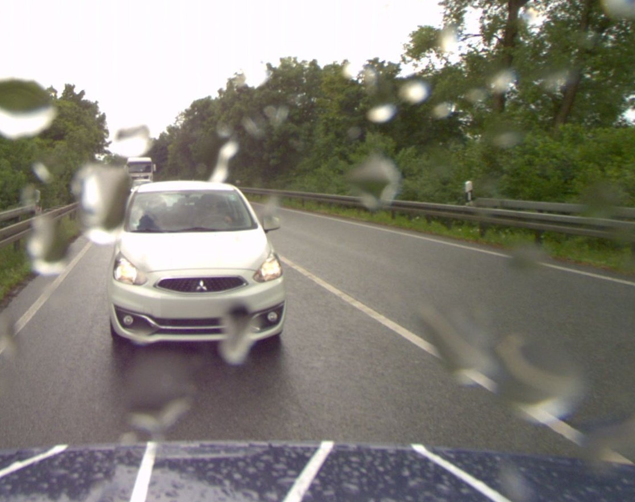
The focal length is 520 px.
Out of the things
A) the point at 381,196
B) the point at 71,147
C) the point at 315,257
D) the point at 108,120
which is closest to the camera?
the point at 315,257

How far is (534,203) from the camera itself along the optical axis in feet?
46.8

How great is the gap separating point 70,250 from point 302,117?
29357 millimetres

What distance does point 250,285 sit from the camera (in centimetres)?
467

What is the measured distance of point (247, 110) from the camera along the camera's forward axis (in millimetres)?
36133

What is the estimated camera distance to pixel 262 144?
40.9 meters

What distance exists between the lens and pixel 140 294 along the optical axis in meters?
4.46

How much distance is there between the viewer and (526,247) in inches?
503

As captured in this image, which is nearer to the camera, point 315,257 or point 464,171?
point 315,257

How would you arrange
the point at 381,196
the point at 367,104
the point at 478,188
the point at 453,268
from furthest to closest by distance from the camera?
the point at 367,104
the point at 381,196
the point at 478,188
the point at 453,268

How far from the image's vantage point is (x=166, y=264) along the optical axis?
461cm

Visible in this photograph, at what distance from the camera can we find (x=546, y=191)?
1401 centimetres

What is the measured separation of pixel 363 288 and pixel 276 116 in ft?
100

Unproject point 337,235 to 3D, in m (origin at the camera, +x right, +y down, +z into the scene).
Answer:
(0.37, -0.44, 14.63)

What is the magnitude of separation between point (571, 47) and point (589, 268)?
1953 cm

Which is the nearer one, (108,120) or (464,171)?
(464,171)

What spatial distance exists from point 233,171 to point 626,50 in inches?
1359

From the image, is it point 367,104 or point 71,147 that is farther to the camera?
point 71,147

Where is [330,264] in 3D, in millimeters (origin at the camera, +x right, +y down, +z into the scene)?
(110, 220, 9995)

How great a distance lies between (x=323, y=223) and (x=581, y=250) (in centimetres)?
709

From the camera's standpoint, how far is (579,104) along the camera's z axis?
3113 centimetres

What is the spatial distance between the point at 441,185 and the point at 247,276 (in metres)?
14.4

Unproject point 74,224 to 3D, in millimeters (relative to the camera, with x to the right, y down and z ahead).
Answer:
(-7819, -711, 15525)
